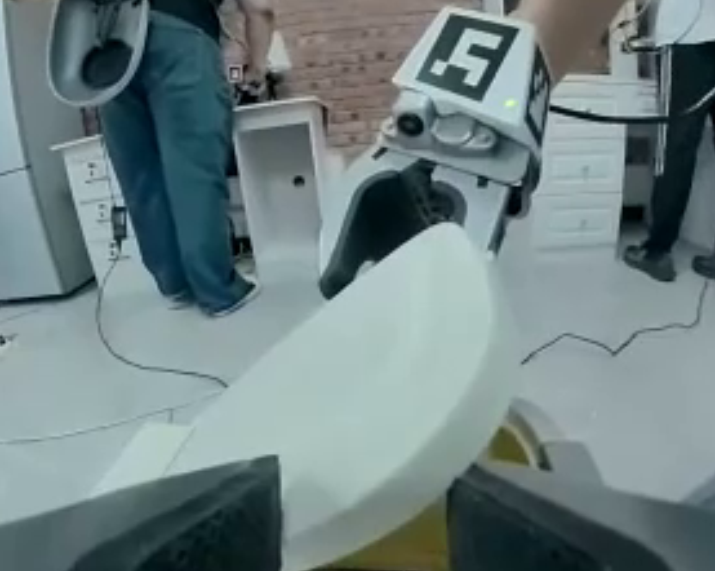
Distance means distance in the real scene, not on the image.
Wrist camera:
Between the spot at pixel (x=274, y=308) and the spot at pixel (x=96, y=179), what's the distance? Roughly is fine. Tell me briefly. Answer: Best guess: 1036 mm.
Between the spot at pixel (x=646, y=192) and the spot at pixel (x=138, y=386), what's the distance? Roughly is fine. Tell me briefly. Answer: Best guess: 2656 mm.
Between the spot at pixel (x=380, y=184) and the spot at pixel (x=662, y=448), what's the distance? Roughly is fine. Tell me briefly. Answer: Best guess: 799 mm.
Depth-wise, the spot at pixel (x=96, y=179) or the spot at pixel (x=662, y=448): which comes first? Answer in a sentence. Answer: Pretty sure it's the spot at pixel (x=662, y=448).
Work out how far the spot at pixel (x=646, y=192) is from the camera's viewpoint. Roughly is fine. Tell me briefly. Answer: Depth: 1967 mm.
depth from camera for the spot at pixel (x=380, y=184)
Roughly is fine. Tell me briefly. Answer: 269 mm from the camera.
